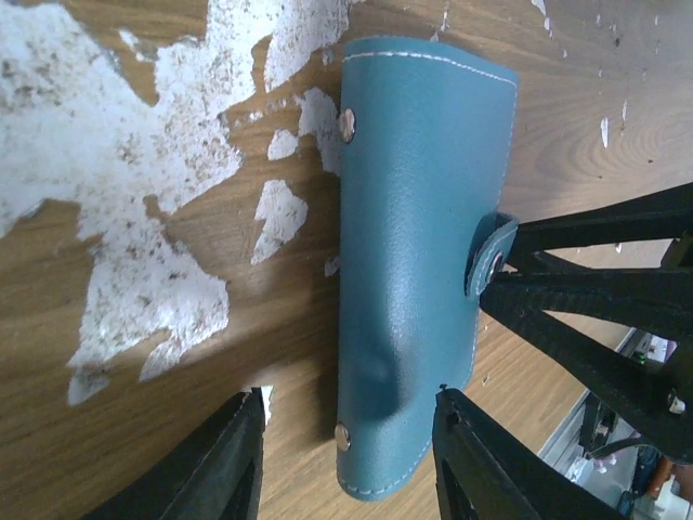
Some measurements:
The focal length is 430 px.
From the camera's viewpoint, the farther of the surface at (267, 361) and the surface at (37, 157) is the surface at (267, 361).
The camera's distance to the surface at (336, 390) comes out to 0.120m.
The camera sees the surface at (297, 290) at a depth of 0.101m.
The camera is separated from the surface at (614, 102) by 0.237m.
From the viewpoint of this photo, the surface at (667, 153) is 0.370m away.
